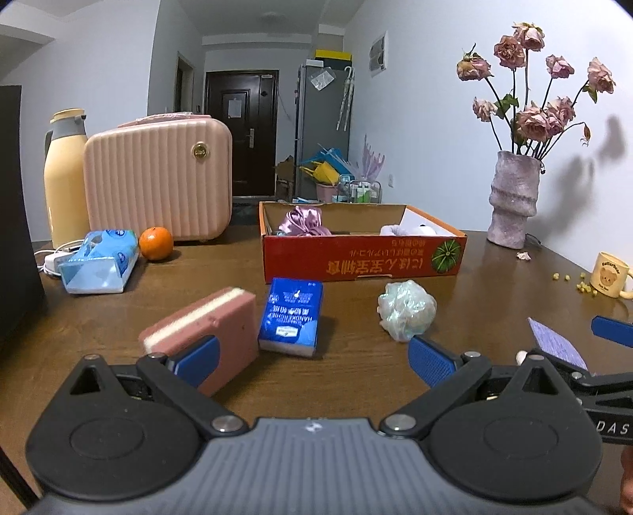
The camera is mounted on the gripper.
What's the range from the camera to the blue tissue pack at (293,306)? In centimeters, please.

28.7 cm

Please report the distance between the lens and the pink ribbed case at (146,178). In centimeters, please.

46.4 cm

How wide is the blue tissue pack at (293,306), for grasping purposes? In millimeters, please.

52 mm

